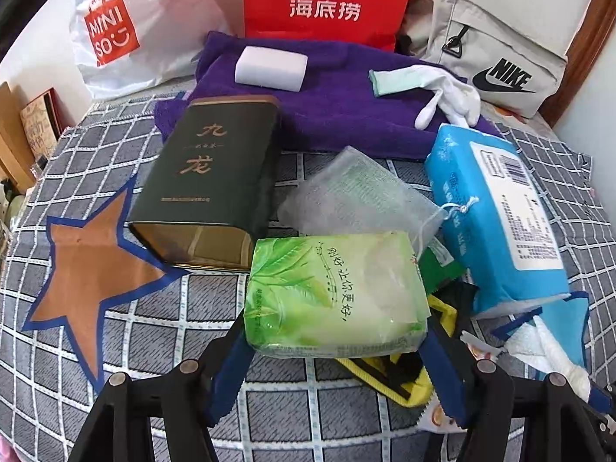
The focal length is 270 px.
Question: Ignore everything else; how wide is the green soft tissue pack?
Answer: 0.074 m

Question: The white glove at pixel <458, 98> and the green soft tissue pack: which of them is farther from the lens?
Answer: the white glove

